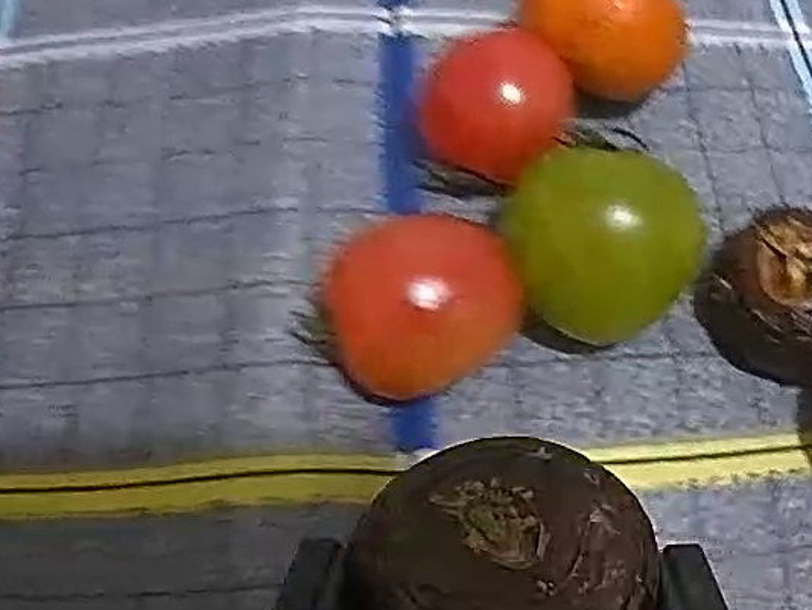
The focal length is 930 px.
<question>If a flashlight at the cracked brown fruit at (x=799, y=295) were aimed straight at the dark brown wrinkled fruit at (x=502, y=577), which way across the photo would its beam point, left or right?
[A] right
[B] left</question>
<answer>[B]</answer>
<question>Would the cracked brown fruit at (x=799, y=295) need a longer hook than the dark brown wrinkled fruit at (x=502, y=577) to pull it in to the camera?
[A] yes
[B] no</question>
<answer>[A]</answer>
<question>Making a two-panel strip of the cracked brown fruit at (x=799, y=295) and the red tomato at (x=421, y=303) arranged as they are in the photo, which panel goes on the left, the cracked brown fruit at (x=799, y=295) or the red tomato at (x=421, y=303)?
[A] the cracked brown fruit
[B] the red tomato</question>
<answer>[B]</answer>
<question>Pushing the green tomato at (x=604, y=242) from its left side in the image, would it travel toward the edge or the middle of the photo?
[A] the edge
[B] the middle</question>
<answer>[A]</answer>
